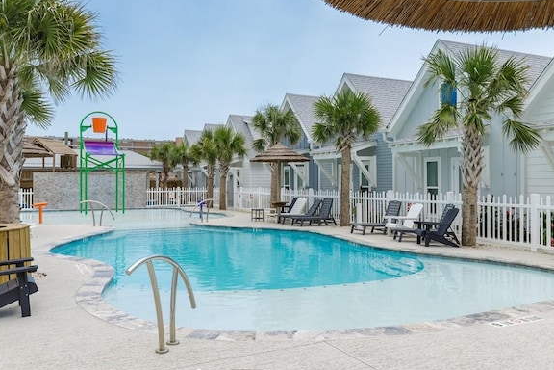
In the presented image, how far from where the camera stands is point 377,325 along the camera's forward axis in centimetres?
604

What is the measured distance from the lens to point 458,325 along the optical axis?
5034 mm

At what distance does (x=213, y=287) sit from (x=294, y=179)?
17.1m

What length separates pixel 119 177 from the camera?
2885 cm

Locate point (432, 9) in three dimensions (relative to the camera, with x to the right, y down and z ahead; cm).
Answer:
(109, -123, 323)

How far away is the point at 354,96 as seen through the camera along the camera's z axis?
15.8 metres

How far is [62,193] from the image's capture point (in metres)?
27.2

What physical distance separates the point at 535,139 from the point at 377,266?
4.79m

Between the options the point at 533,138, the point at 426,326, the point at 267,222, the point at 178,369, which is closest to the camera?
the point at 178,369

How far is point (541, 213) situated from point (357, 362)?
8.43 m

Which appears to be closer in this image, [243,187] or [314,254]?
[314,254]

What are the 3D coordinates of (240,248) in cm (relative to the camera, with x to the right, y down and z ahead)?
(-103, 180, 1325)

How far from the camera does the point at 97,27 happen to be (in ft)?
27.9

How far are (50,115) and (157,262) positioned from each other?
597 cm

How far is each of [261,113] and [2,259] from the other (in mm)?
16268

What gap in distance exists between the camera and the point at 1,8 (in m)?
7.23

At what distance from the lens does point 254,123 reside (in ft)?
71.3

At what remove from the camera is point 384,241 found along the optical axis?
1249cm

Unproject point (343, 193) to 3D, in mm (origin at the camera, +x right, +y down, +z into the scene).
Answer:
(2379, 290, 16528)

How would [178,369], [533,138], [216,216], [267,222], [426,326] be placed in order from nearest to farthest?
[178,369] < [426,326] < [533,138] < [267,222] < [216,216]

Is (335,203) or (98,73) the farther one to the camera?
(335,203)

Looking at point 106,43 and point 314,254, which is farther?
point 314,254

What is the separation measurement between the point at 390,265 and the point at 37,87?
959 cm
